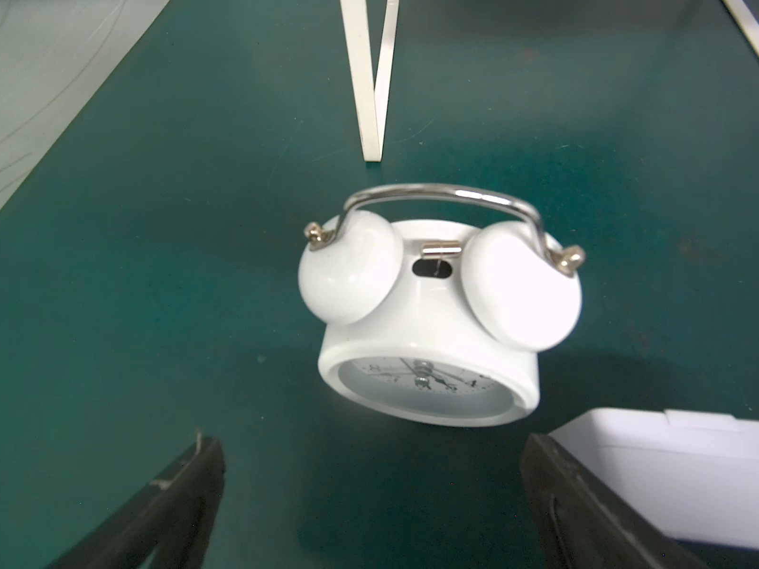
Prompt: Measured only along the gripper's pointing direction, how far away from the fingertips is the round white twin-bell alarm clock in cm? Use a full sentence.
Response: The along-axis distance from the fingertips to the round white twin-bell alarm clock works out to 2.6 cm.

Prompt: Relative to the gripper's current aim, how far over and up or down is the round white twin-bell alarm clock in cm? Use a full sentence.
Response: Aligning the claw with the round white twin-bell alarm clock in the end effector's frame takes 2.0 cm right and 3.7 cm up.

